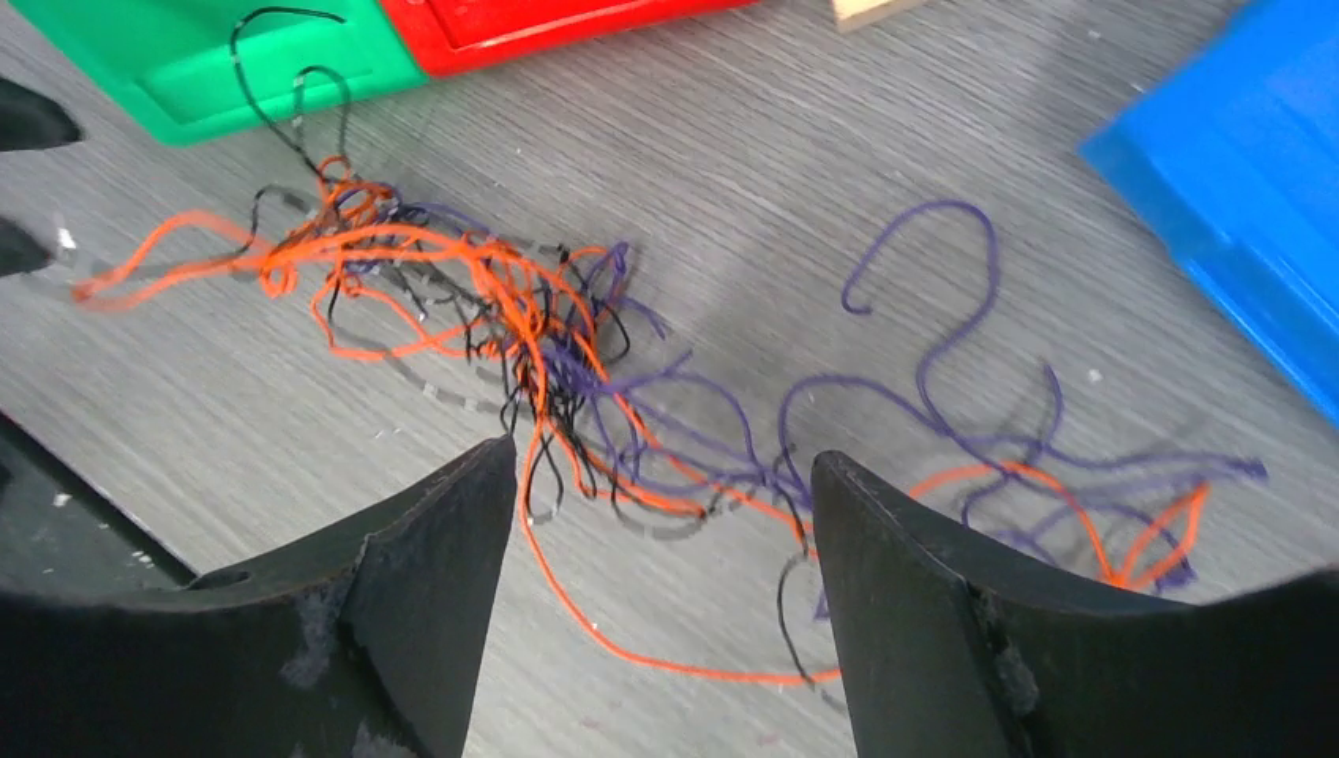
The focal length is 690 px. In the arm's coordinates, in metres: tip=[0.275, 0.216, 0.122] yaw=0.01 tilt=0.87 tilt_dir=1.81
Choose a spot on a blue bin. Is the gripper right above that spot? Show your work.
Blue bin: at (1215, 157)
Spot straight below the gripper: (739, 414)
Gap right in the picture ≈ 0.124 m
Gap up in the picture ≈ 0.070 m
Picture right, in the arm's axes = (cos(yaw), sin(yaw)) = (cos(0.01), sin(0.01)) = (1.000, 0.010)
Picture up, in the arm's axes = (-sin(yaw), cos(yaw)) = (-0.010, 1.000)
Move = gap right · picture right + gap up · picture up = 0.124 · (1.000, 0.010) + 0.070 · (-0.010, 1.000) = (0.123, 0.071) m
Target = tip + move = (0.275, 0.216) + (0.123, 0.071) = (0.398, 0.287) m
Distance to move = √(0.123² + 0.071²) = 0.142 m
Lined up (within 0.02 m)? 0.142 ≥ 0.02, so no
